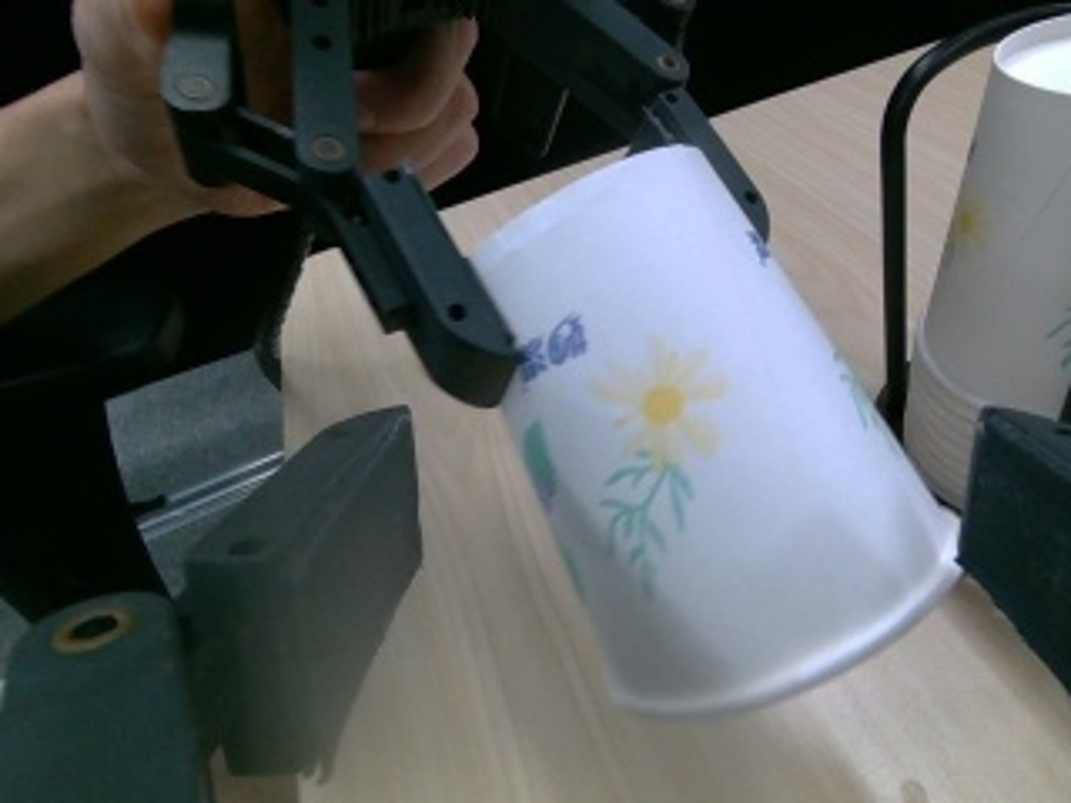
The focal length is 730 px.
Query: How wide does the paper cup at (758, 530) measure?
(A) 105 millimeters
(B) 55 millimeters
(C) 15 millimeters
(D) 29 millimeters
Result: B
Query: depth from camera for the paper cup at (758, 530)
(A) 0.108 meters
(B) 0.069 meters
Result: A
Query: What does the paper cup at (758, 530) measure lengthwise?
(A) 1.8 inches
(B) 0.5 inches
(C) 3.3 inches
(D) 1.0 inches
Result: C
